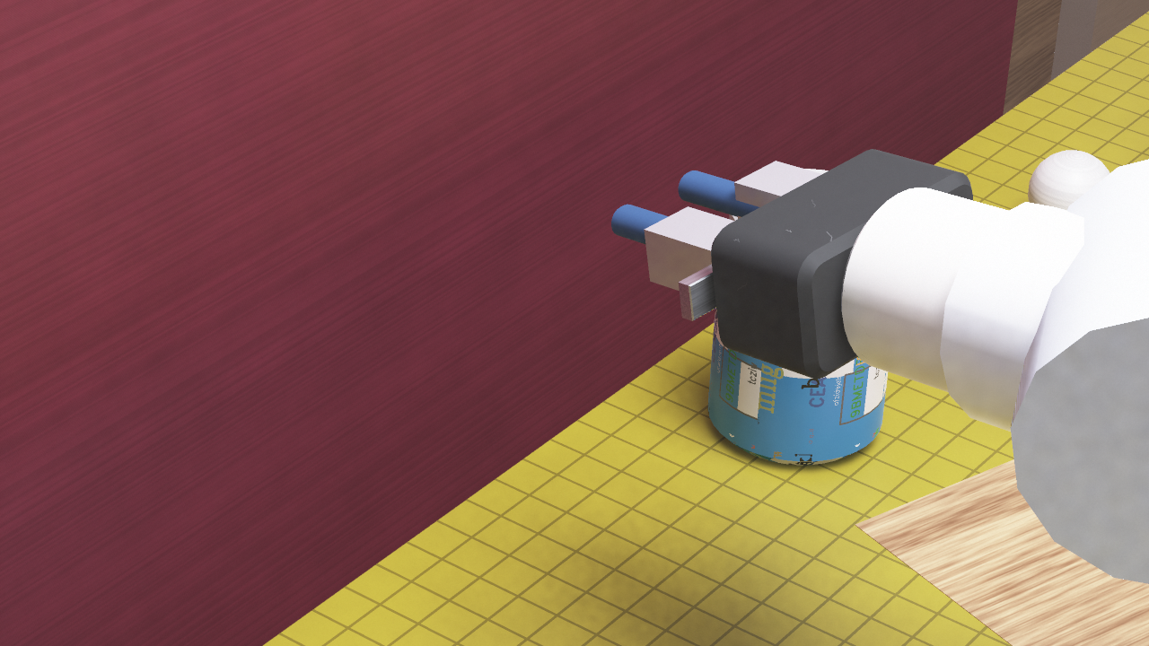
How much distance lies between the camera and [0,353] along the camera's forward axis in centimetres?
113.6

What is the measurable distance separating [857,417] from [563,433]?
0.130 meters

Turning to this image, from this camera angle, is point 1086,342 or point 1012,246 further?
point 1012,246

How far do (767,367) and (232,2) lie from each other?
0.274 metres

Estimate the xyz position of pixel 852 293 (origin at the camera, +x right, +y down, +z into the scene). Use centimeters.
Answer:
(9.5, -1.0, 97.1)

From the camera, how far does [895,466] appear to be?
123.9cm

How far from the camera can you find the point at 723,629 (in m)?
1.136

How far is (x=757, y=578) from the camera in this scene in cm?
116.6

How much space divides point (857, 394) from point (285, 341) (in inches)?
10.49

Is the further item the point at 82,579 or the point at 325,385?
the point at 325,385

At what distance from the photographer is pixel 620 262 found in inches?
59.92

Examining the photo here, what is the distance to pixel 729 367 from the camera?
4.018 feet

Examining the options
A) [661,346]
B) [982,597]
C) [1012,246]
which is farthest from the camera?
[661,346]

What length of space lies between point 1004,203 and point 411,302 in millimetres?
313

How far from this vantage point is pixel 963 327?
0.932 m

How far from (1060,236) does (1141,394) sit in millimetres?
81

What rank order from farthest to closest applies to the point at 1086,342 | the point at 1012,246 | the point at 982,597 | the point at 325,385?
the point at 325,385 > the point at 982,597 > the point at 1012,246 > the point at 1086,342

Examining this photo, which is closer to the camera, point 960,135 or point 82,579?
point 82,579

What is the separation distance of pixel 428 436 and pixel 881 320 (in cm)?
49.6

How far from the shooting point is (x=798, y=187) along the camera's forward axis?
3.338ft

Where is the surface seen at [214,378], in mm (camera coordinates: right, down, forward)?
(-160, 25, 1260)

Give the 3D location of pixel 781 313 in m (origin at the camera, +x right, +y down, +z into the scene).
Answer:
(0.072, -0.003, 0.978)

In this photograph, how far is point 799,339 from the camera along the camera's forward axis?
3.204ft
